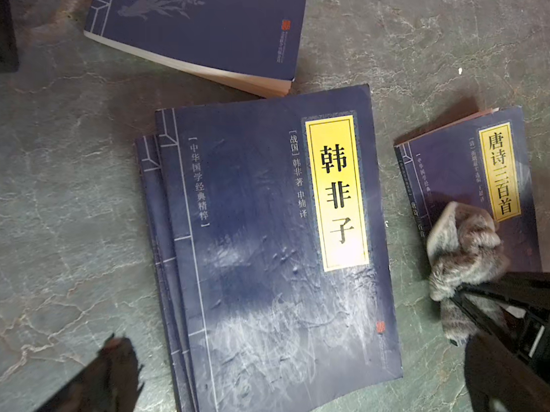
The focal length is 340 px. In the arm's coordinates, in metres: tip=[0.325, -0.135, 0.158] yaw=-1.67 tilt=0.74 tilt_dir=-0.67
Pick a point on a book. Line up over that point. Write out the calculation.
Book: at (197, 2)
Where the gripper would land: (219, 283)
Gap right in the picture ≈ -0.015 m
Gap up in the picture ≈ 0.167 m
Picture right, in the arm's axes = (cos(yaw), sin(yaw)) = (cos(-1.67), sin(-1.67)) = (-0.099, -0.995)
Picture up, in the arm's axes = (-sin(yaw), cos(yaw)) = (0.995, -0.099)
Move = gap right × picture right + gap up × picture up = -0.015 × (-0.099, -0.995) + 0.167 × (0.995, -0.099) = (0.168, -0.002) m
Goal = tip + move = (0.325, -0.135) + (0.168, -0.002) = (0.493, -0.137) m
Length of the move = √(0.168² + (-0.002)²) = 0.168 m
Lined up already (within 0.02 m)? 0.168 ≥ 0.02, so no
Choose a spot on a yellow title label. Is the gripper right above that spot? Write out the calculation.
Yellow title label: at (330, 134)
Where the gripper would land: (219, 283)
Gap right in the picture ≈ 0.061 m
Gap up in the picture ≈ 0.081 m
Picture right, in the arm's axes = (cos(yaw), sin(yaw)) = (cos(-1.67), sin(-1.67)) = (-0.099, -0.995)
Picture up, in the arm's axes = (-sin(yaw), cos(yaw)) = (0.995, -0.099)
Move = gap right × picture right + gap up × picture up = 0.061 × (-0.099, -0.995) + 0.081 × (0.995, -0.099) = (0.075, -0.069) m
Goal = tip + move = (0.325, -0.135) + (0.075, -0.069) = (0.400, -0.204) m
Length of the move = √(0.075² + (-0.069)²) = 0.102 m
Lined up (within 0.02 m)? 0.102 ≥ 0.02, so no
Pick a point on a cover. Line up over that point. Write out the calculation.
Cover: at (271, 168)
Where the gripper would land: (219, 283)
Gap right in the picture ≈ 0.028 m
Gap up in the picture ≈ 0.062 m
Picture right, in the arm's axes = (cos(yaw), sin(yaw)) = (cos(-1.67), sin(-1.67)) = (-0.099, -0.995)
Picture up, in the arm's axes = (-sin(yaw), cos(yaw)) = (0.995, -0.099)
Move = gap right × picture right + gap up × picture up = 0.028 × (-0.099, -0.995) + 0.062 × (0.995, -0.099) = (0.059, -0.034) m
Goal = tip + move = (0.325, -0.135) + (0.059, -0.034) = (0.384, -0.169) m
Length of the move = √(0.059² + (-0.034)²) = 0.068 m
Lined up already (within 0.02 m)? 0.068 ≥ 0.02, so no
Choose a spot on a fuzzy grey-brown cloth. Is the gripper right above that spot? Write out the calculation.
Fuzzy grey-brown cloth: at (466, 254)
Where the gripper would land: (219, 283)
Gap right in the picture ≈ 0.206 m
Gap up in the picture ≈ 0.002 m
Picture right, in the arm's axes = (cos(yaw), sin(yaw)) = (cos(-1.67), sin(-1.67)) = (-0.099, -0.995)
Picture up, in the arm's axes = (-sin(yaw), cos(yaw)) = (0.995, -0.099)
Move = gap right × picture right + gap up × picture up = 0.206 × (-0.099, -0.995) + 0.002 × (0.995, -0.099) = (-0.018, -0.205) m
Goal = tip + move = (0.325, -0.135) + (-0.018, -0.205) = (0.307, -0.340) m
Length of the move = √((-0.018)² + (-0.205)²) = 0.206 m
Lined up (within 0.02 m)? 0.206 ≥ 0.02, so no
